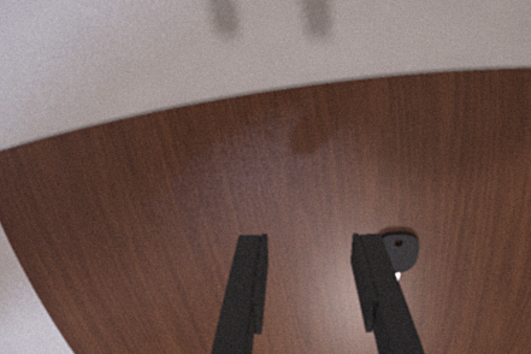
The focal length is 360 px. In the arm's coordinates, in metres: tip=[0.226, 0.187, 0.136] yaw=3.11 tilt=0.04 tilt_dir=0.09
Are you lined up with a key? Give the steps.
Key: at (401, 249)
Spot straight below the gripper: (309, 174)
Offset right in the picture ≈ 0.043 m
Offset up in the picture ≈ -0.037 m
Picture right, in the arm's axes = (cos(yaw), sin(yaw)) = (cos(3.11), sin(3.11)) = (-1.000, 0.032)
Picture up, in the arm's axes = (-sin(yaw), cos(yaw)) = (-0.032, -1.000)
Move = offset right × picture right + offset up × picture up = 0.043 × (-1.000, 0.032) + (-0.037) × (-0.032, -1.000) = (-0.042, 0.038) m
Goal = tip + move = (0.226, 0.187) + (-0.042, 0.038) = (0.184, 0.225) m
Length of the move = √((-0.042)² + 0.038²) = 0.057 m
Lined up (within 0.02 m)? 0.057 ≥ 0.02, so no
